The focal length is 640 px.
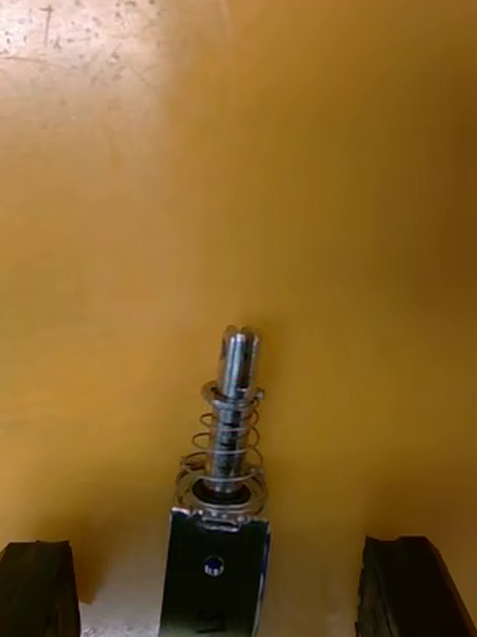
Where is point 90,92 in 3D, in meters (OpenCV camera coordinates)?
(-0.021, -0.032, 0.087)

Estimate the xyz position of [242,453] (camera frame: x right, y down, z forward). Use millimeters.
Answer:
(1, 20, 97)

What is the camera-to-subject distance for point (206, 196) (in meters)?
0.092

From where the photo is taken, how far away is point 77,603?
0.111 m

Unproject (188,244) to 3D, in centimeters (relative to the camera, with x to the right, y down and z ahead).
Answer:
(-0.7, -1.1, 9.5)

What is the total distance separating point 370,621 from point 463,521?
0.076 ft

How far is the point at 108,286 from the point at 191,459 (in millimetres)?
31

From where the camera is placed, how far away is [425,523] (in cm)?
11.0

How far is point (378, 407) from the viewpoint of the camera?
0.103 meters

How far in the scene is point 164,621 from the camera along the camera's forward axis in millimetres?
97

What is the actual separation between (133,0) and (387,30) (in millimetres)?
35

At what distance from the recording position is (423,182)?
9.3 cm

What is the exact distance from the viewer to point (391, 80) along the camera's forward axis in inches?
3.46

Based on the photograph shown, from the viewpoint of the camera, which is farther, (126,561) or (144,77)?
(126,561)

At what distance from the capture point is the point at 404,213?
3.69 inches

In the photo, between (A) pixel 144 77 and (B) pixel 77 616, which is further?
(B) pixel 77 616

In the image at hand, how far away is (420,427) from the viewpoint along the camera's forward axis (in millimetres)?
105

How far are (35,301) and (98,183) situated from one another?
0.021 m

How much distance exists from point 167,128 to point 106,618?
0.083 metres

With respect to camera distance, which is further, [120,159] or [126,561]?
[126,561]
